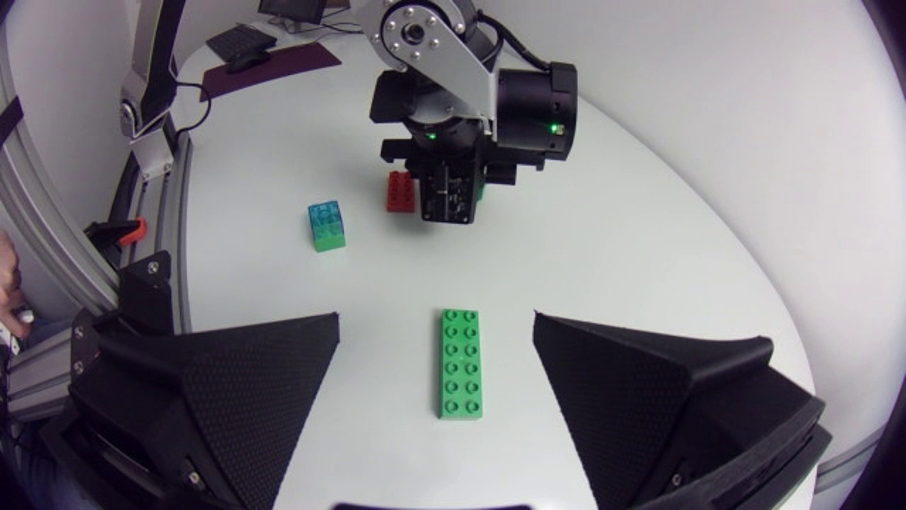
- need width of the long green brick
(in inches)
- Side to side, the width of the long green brick is about 1.2 inches.
